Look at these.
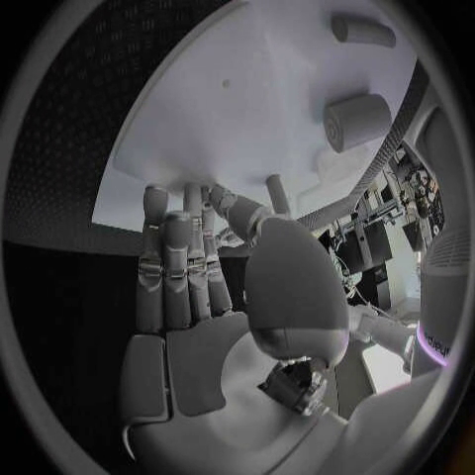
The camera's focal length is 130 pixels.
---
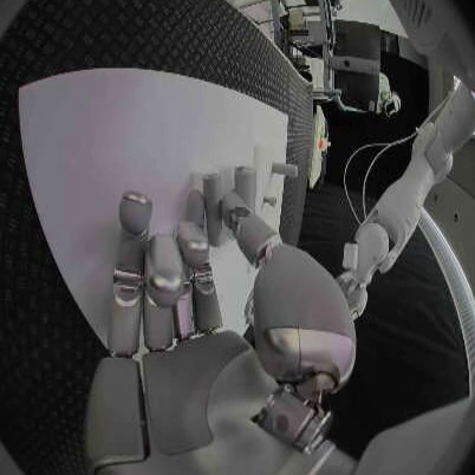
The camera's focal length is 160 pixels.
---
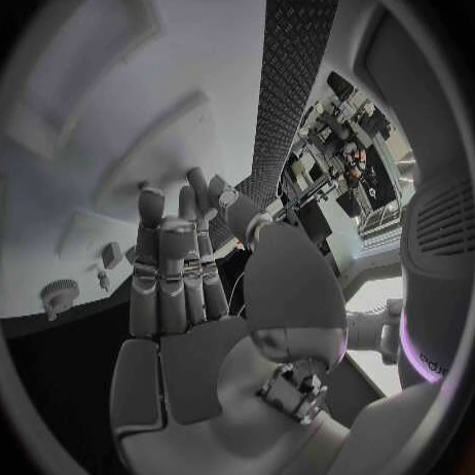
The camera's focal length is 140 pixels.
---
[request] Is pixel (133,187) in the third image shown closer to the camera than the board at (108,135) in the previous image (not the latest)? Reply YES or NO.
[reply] NO
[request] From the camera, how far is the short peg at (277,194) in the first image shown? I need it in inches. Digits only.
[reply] 5.0
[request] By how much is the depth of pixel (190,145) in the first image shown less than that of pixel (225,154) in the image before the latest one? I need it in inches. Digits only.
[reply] 3.0
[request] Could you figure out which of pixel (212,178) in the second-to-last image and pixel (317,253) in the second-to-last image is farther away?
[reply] pixel (317,253) in the second-to-last image
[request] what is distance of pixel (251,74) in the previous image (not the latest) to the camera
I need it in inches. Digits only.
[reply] 6.7
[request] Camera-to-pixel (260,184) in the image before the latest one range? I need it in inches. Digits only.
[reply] 9.2
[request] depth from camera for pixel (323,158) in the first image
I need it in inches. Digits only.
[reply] 5.4
